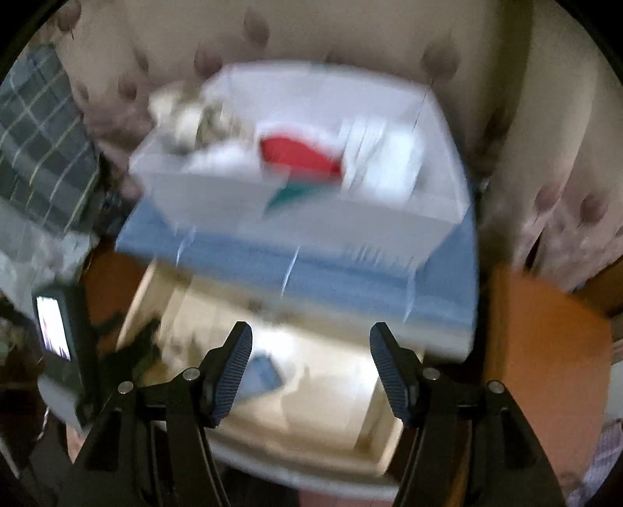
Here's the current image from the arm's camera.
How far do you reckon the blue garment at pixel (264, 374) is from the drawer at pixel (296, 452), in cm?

~11.3 cm

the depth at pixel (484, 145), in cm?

~29.9 cm

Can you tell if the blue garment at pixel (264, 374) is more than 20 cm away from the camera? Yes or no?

yes

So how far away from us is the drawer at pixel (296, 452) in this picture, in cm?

~23.2 cm

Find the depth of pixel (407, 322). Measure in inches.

~8.6 in

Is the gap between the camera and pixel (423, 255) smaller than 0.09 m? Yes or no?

no

